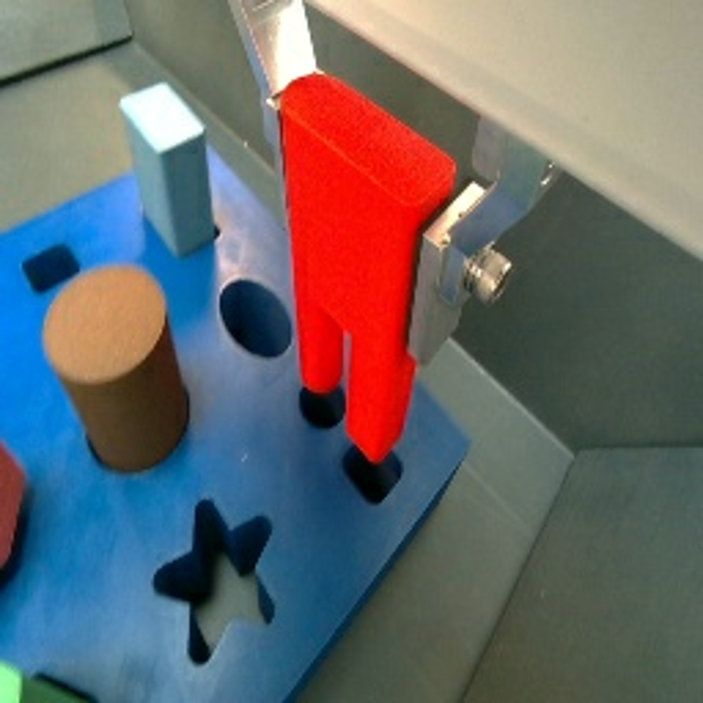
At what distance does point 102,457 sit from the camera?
17.3 centimetres

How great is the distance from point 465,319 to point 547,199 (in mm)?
77

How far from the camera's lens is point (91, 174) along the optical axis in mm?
331

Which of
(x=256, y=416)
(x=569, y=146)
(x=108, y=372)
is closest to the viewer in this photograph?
(x=569, y=146)

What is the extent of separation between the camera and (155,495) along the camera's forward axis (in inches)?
6.82

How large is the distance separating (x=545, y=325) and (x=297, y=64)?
195 mm

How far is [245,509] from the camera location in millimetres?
175

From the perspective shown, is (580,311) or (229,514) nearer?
(229,514)

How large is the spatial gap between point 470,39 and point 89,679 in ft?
0.581

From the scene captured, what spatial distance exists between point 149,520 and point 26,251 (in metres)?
0.139

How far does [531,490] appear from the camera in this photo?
0.252 m

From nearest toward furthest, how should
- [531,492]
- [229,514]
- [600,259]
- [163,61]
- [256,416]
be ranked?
[229,514] → [256,416] → [600,259] → [531,492] → [163,61]

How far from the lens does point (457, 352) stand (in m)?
0.294

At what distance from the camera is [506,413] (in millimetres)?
275

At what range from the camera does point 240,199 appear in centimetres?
26.4

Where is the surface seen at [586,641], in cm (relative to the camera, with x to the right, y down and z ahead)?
(10.4, 9.3, 18.2)

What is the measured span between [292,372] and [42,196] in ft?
0.798

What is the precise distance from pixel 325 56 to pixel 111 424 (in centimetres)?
23.6

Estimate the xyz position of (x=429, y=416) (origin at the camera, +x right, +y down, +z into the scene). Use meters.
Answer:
(0.042, 0.023, 0.208)

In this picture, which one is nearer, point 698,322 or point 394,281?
point 394,281

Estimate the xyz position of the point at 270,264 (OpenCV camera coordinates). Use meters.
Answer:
(-0.041, -0.037, 0.241)

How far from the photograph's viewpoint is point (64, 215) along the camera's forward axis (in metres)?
0.239

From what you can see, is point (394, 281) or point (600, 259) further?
point (600, 259)
